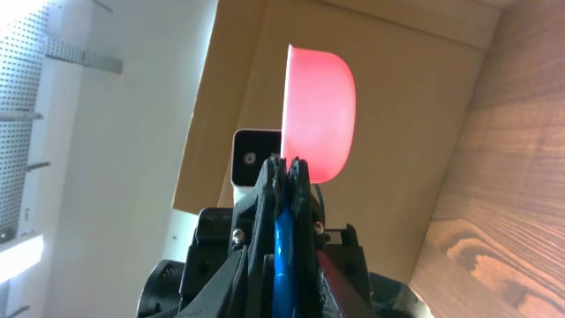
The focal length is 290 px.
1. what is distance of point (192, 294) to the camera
15.2 cm
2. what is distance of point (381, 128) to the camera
78.9 cm
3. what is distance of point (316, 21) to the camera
77.2 cm
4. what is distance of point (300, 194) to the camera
9.3 cm
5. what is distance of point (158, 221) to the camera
222.0 cm
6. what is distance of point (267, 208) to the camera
9.4 cm
